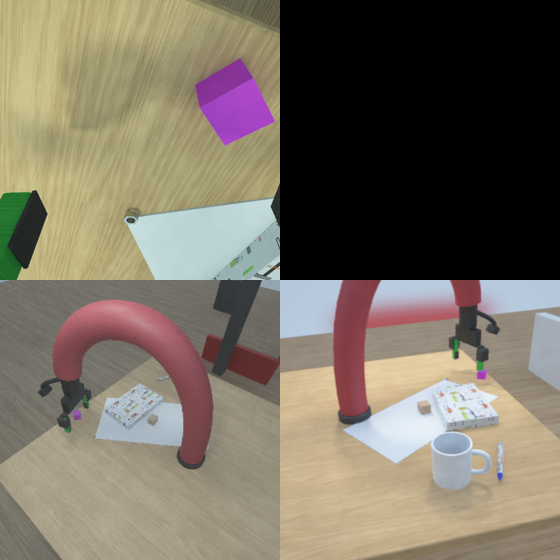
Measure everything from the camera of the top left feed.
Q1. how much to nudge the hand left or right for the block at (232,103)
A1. Right: 3.3 cm.

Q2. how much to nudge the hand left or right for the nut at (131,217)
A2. Left: 2.0 cm.

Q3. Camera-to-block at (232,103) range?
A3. About 11.6 cm.

